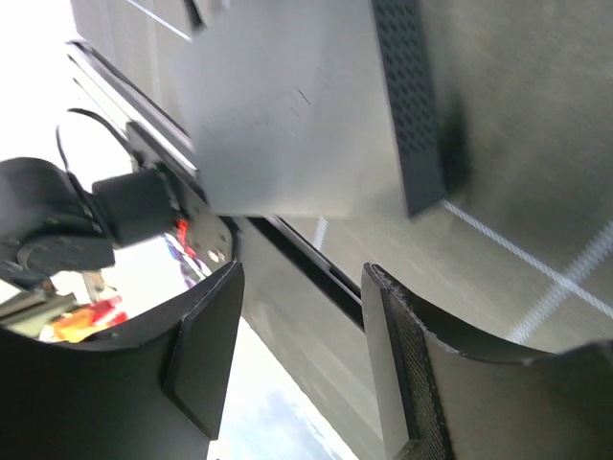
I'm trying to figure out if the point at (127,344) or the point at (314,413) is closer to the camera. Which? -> point at (127,344)
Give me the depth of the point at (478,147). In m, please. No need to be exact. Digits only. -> 0.13
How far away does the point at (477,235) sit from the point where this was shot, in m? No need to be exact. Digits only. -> 0.14
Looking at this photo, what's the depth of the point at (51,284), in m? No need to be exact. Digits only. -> 0.28
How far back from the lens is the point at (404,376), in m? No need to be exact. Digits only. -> 0.09
